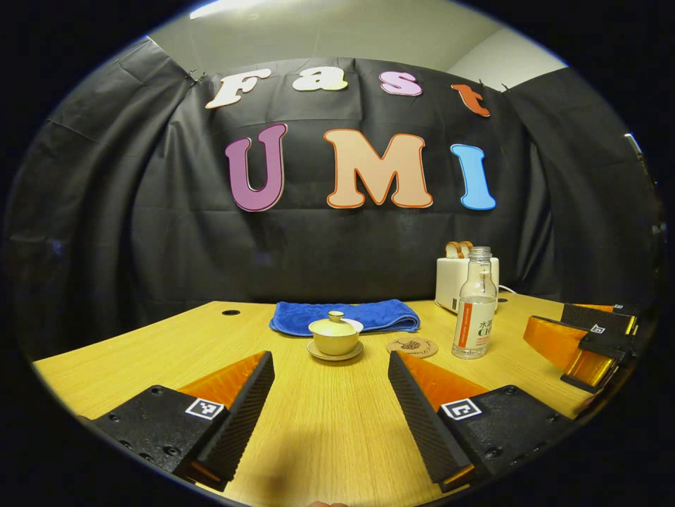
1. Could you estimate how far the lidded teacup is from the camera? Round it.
Roughly 29 centimeters from the viewpoint.
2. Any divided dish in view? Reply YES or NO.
NO.
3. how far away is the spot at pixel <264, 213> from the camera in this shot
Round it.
About 69 centimeters from the camera.
